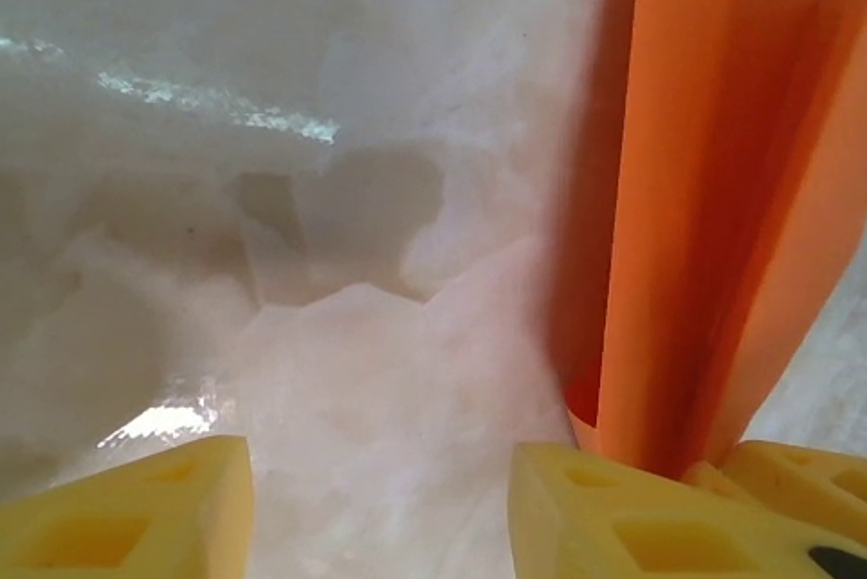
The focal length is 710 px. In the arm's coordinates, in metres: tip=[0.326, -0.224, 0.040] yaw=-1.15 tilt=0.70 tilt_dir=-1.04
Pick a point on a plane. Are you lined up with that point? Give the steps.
Plane: pixel (748, 172)
Spot straight below the gripper: (278, 384)
Offset right in the image: about 0.126 m
Offset up in the image: about 0.013 m
Image right, in the arm's axes = (cos(yaw), sin(yaw)) = (cos(-1.15), sin(-1.15)) = (0.408, -0.913)
Image up, in the arm's axes = (-sin(yaw), cos(yaw)) = (0.913, 0.408)
Move = offset right * image right + offset up * image up = 0.126 * (0.408, -0.913) + 0.013 * (0.913, 0.408) = (0.063, -0.110) m
Target = tip + move = (0.326, -0.224) + (0.063, -0.110) = (0.389, -0.334) m
Distance to move = sqrt(0.063^2 + (-0.110)^2) = 0.127 m
Lined up (within 0.02 m)? 0.127 >= 0.02, so no
